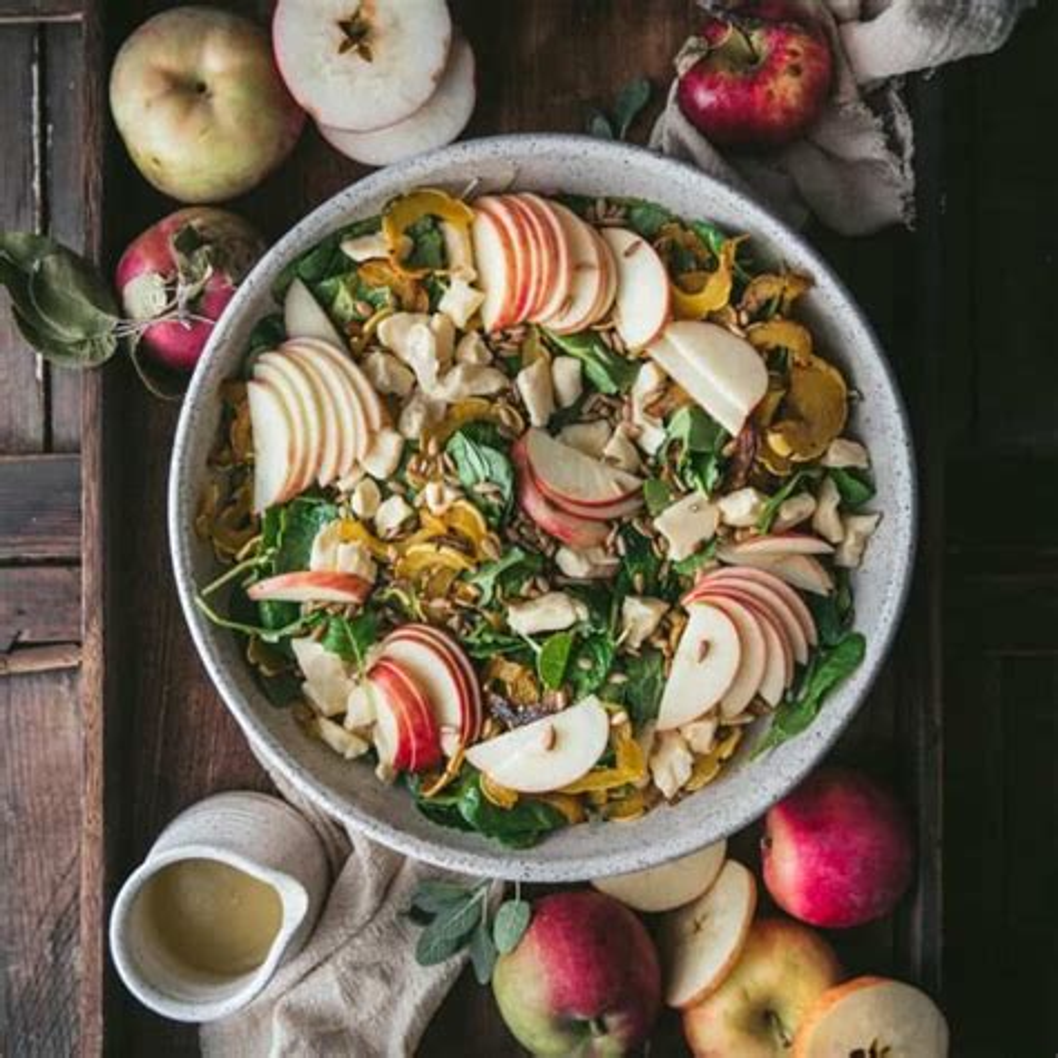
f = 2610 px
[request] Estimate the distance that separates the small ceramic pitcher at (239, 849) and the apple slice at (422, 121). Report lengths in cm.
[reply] 32.1
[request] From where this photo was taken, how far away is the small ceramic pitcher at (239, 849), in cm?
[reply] 110.8
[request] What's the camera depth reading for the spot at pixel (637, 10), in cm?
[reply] 115.0
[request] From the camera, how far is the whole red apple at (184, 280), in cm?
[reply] 109.5
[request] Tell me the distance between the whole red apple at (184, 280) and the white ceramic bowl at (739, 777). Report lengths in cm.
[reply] 31.4
